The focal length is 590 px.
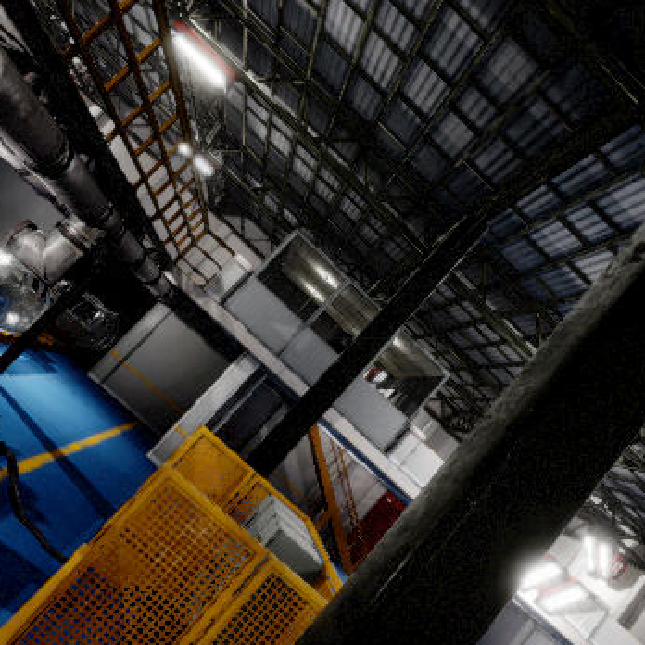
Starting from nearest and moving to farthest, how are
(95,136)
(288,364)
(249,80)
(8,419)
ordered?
(95,136)
(8,419)
(249,80)
(288,364)

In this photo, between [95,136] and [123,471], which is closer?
[95,136]

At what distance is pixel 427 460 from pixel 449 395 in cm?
1193

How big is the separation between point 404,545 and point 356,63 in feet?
37.2

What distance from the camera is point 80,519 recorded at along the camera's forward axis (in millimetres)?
8806

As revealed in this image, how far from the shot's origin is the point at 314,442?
83.4ft

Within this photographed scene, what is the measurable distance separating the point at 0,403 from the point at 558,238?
35.1 feet

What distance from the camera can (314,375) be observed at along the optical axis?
16347mm

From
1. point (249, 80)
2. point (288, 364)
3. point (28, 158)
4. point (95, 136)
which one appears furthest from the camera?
point (288, 364)

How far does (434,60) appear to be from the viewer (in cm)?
1017

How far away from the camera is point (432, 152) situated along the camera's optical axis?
490 inches

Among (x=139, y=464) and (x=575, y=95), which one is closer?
(x=575, y=95)

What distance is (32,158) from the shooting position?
611cm

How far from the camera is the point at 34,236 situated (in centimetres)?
863

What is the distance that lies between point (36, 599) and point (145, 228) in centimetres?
981

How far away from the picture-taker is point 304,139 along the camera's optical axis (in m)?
13.7

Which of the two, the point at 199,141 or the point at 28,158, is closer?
the point at 28,158

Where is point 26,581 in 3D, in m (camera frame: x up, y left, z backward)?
(-2.75, 3.10, -6.34)

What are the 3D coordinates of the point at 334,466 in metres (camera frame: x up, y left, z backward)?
(-6.91, -0.64, -28.02)

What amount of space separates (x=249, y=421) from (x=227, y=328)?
1259cm

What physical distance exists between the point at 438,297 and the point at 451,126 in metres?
8.18

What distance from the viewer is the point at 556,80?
8.50 meters

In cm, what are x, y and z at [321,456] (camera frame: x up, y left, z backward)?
(-585, -2, -2539)
